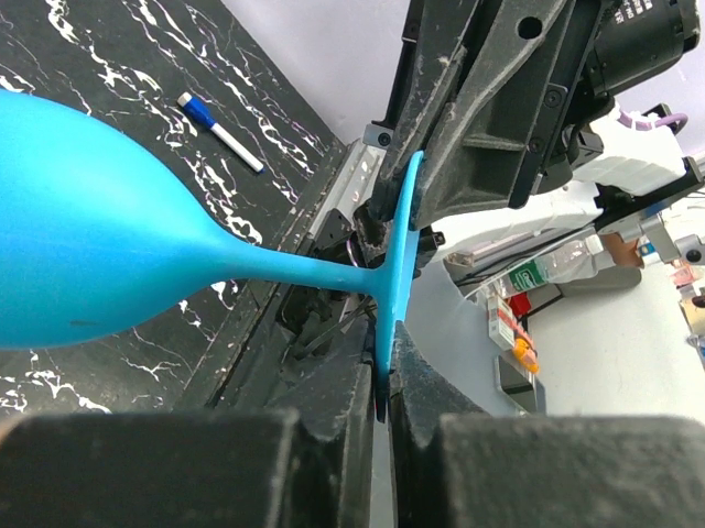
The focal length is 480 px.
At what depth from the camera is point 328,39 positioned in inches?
26.02

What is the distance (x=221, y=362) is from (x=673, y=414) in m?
2.47

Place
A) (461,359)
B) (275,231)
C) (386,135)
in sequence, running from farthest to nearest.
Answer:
(461,359) > (275,231) > (386,135)

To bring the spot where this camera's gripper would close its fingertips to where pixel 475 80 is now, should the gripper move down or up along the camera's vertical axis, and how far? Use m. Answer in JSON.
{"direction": "up", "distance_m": 0.076}

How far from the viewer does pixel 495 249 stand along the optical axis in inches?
31.32

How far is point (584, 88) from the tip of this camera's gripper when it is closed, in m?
0.21

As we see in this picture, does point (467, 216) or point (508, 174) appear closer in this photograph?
point (508, 174)

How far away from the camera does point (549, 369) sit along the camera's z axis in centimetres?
278.5

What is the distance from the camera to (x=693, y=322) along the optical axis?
2.45 meters

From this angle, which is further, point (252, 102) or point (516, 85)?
point (252, 102)

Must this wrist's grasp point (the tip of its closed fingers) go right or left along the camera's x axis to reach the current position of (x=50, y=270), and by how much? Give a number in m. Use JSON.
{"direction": "left", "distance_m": 0.087}

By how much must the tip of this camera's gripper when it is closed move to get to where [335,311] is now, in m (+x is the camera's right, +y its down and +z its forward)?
(-0.026, 0.034, 0.384)

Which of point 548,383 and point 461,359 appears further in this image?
point 548,383

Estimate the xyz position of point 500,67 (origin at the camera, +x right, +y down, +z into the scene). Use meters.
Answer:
(0.047, -0.062, 0.146)

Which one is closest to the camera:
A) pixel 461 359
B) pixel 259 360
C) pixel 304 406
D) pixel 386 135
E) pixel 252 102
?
pixel 304 406

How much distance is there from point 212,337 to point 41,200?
307mm

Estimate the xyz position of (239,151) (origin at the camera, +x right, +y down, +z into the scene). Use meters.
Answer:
(-0.122, -0.123, 0.529)

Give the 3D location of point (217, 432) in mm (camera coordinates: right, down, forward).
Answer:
(-9, 12, 33)

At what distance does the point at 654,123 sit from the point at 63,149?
1.528ft

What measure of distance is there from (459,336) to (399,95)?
2.001 ft

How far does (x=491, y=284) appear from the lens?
2.943ft

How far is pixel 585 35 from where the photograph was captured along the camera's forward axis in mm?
176

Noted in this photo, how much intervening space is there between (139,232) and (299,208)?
451 millimetres

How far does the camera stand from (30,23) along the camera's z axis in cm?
40.6

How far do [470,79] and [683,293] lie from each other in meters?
3.11

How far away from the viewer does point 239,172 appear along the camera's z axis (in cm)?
52.6

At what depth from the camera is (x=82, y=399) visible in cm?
32.5
